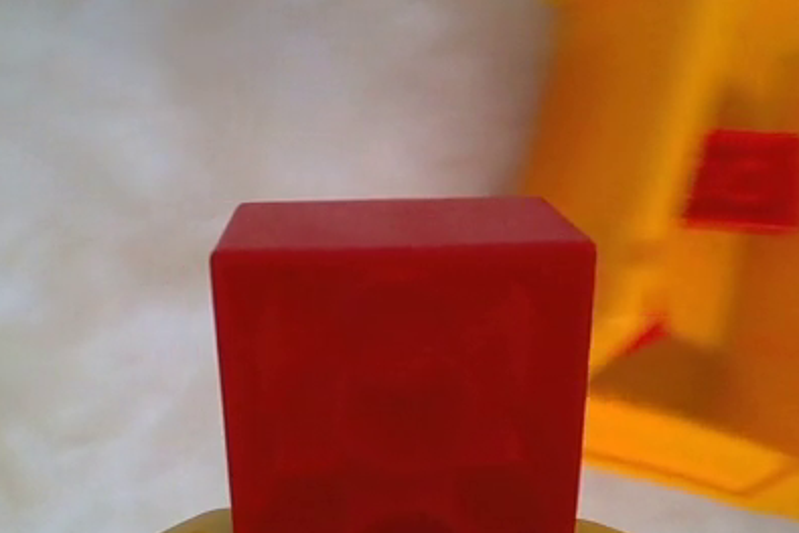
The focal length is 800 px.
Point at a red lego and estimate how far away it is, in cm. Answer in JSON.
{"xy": [404, 337], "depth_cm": 6.6}
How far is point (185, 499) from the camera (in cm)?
21.6
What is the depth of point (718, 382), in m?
0.29
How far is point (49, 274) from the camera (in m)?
0.20
